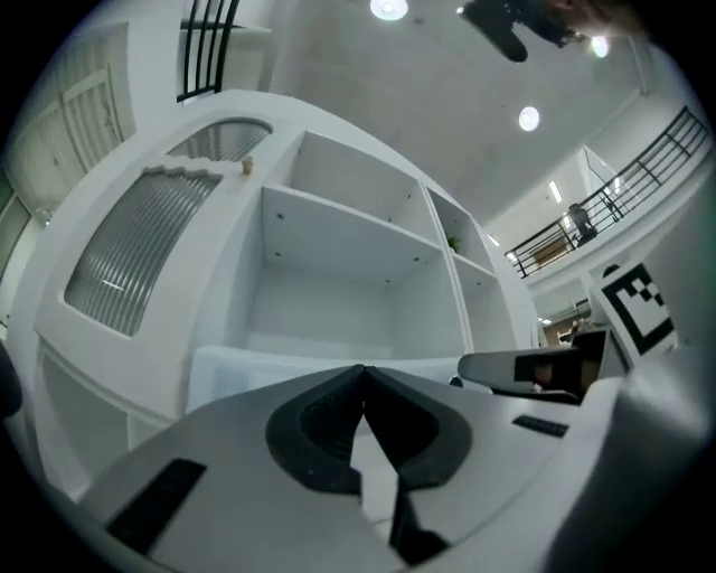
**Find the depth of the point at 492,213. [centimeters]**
377.7 cm

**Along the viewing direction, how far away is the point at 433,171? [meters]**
3.237 m

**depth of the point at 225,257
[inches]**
6.6 in

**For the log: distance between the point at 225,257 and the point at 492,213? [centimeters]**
565.2 cm

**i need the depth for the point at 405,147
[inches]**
112.1 in

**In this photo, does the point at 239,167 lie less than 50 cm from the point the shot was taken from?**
yes

